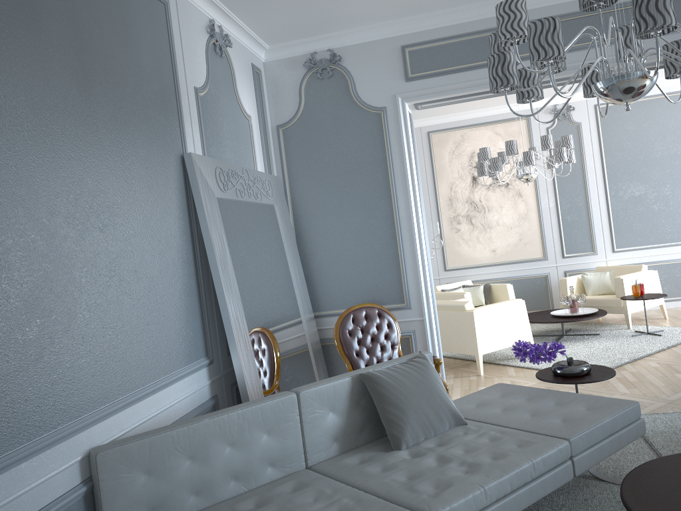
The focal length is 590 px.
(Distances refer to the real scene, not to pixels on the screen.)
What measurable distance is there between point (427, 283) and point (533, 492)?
209cm

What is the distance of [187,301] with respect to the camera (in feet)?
9.11

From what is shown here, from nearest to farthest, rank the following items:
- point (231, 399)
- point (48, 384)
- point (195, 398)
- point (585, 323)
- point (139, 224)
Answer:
point (48, 384), point (139, 224), point (195, 398), point (231, 399), point (585, 323)

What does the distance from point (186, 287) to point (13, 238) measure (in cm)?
107

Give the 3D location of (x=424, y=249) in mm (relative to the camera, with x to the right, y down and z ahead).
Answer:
(594, 33, 4165)

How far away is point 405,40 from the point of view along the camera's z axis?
414 cm

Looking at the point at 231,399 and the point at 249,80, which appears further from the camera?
the point at 249,80

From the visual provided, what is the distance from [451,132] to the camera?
7653 millimetres

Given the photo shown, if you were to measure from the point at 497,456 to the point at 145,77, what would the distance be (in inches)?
86.2

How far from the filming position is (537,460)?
7.23 feet

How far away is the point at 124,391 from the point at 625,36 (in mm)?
2576

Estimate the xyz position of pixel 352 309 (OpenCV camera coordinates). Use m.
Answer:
(0.08, 0.43, 4.01)

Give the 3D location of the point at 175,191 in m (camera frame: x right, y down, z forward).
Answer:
(-0.78, -0.26, 2.79)

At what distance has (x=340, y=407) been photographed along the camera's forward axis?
253 cm

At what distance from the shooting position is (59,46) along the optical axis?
209 centimetres

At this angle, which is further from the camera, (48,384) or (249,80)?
(249,80)

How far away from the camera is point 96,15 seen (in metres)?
2.33

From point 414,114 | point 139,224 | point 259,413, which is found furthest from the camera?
point 414,114

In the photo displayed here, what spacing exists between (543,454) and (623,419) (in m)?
0.60

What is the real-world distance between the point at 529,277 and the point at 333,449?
5.56m

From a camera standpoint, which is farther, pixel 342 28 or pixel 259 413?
pixel 342 28

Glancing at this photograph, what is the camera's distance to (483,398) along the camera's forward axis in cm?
305

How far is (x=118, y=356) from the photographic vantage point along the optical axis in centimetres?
220
